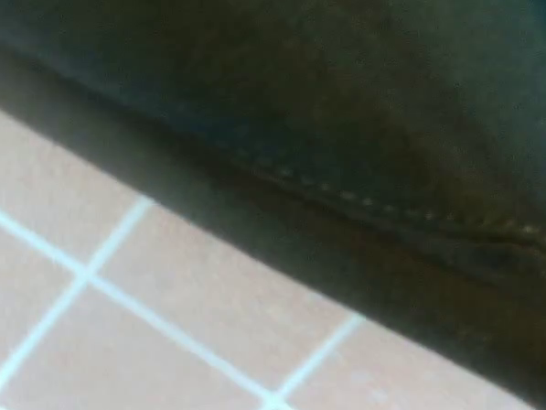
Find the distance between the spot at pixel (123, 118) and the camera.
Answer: 153 mm
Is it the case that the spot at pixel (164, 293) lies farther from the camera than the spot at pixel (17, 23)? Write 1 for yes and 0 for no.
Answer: 1
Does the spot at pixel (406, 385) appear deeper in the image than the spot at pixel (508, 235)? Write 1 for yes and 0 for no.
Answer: 1
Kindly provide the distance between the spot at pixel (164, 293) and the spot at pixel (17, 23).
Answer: 61 mm
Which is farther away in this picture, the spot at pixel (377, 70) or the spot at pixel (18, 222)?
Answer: the spot at pixel (18, 222)
